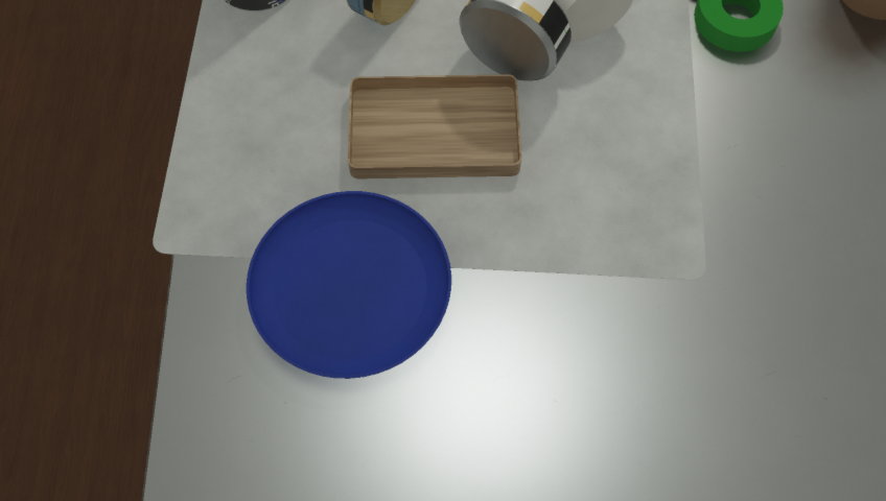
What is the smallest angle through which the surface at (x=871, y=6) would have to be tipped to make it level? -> 82 degrees
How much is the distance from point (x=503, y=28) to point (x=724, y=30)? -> 0.19 meters
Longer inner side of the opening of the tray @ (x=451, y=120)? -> 0.13 meters
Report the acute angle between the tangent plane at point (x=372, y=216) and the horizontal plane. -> 22 degrees
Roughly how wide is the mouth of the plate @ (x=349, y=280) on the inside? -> 0.14 meters
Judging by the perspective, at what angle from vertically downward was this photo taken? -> 26 degrees
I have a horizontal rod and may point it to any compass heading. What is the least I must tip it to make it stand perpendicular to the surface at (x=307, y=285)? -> 90 degrees
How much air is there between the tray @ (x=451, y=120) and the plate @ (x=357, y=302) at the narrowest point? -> 0.02 meters
